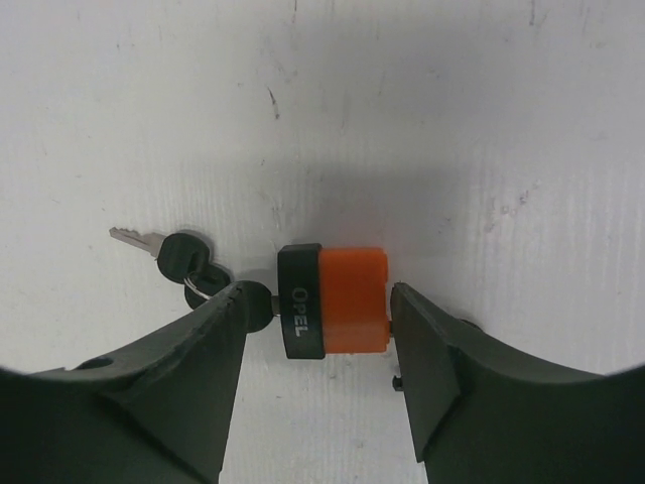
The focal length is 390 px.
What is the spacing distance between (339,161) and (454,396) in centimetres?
10.7

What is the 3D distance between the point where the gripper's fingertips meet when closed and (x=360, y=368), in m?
0.050

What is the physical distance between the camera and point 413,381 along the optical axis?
11.3 centimetres

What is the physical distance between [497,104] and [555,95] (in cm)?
2.0

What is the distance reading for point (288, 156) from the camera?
0.542 ft

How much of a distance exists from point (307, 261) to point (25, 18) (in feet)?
0.563

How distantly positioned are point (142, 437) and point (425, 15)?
0.158 metres

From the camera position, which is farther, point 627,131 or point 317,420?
point 317,420

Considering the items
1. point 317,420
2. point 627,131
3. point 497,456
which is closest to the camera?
point 497,456

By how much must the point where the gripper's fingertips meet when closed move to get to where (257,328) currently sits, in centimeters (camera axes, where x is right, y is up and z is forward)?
(-2.7, -1.8, 1.6)

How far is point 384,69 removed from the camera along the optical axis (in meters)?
0.152

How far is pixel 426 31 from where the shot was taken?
146mm

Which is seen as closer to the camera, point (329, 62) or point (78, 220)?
point (329, 62)

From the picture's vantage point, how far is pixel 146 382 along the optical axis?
0.207ft

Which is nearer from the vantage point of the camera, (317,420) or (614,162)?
(614,162)

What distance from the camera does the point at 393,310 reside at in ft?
0.480

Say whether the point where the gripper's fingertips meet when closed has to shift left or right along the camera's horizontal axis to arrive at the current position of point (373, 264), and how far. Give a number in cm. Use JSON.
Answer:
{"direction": "right", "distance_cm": 2.0}

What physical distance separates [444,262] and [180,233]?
0.378ft

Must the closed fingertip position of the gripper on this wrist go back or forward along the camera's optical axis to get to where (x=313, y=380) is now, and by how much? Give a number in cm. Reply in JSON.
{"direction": "forward", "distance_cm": 3.3}

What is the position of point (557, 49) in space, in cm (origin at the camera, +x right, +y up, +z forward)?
(8.4, 7.0, 13.9)

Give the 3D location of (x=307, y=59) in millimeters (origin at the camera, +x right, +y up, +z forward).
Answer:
(-6, 74, 157)

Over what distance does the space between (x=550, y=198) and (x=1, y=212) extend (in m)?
0.258

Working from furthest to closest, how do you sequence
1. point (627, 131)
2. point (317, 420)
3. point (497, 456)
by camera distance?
1. point (317, 420)
2. point (627, 131)
3. point (497, 456)

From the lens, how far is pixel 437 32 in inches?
5.73

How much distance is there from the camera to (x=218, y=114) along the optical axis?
16.8 cm

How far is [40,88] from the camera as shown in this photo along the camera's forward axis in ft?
0.598

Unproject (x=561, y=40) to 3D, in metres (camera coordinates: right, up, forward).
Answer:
(0.085, 0.073, 0.138)
